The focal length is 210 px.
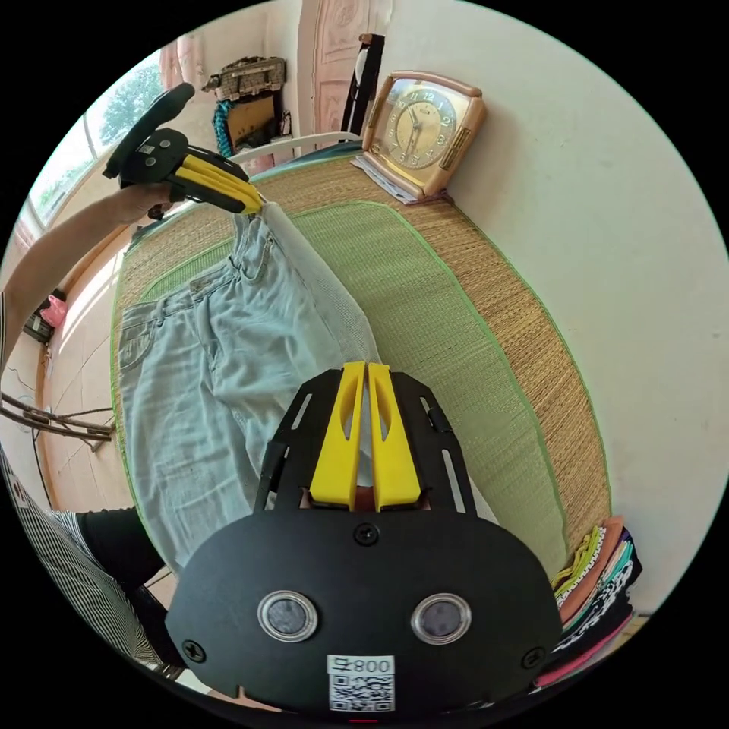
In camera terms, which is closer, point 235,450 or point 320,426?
point 320,426

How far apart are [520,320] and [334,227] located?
394mm

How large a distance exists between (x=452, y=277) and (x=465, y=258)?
0.067 metres

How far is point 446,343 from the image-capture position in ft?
0.998

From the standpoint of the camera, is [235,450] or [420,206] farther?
[420,206]

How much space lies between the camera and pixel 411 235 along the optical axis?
1.174ft

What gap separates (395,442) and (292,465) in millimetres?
37

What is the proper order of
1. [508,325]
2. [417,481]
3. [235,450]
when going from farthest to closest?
[508,325] → [235,450] → [417,481]

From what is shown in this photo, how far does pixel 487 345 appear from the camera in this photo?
0.310m

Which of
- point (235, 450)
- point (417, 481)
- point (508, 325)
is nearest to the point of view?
point (417, 481)

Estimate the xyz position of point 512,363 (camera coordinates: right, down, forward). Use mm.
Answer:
(255, -9, 309)

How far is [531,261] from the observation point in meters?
0.318

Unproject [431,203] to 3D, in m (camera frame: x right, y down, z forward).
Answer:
(0.161, -0.390, 0.395)

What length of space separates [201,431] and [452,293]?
44.1cm

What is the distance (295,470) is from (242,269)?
13.31 inches

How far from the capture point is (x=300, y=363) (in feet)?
0.842

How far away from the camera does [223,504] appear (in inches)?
8.42

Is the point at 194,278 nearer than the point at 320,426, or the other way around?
the point at 320,426

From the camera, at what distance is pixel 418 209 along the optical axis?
0.384m

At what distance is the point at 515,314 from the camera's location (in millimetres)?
332

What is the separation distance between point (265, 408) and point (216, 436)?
83 millimetres

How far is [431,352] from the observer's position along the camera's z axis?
0.298m

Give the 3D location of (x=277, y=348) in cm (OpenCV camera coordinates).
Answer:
(-11.3, -2.6, 26.4)
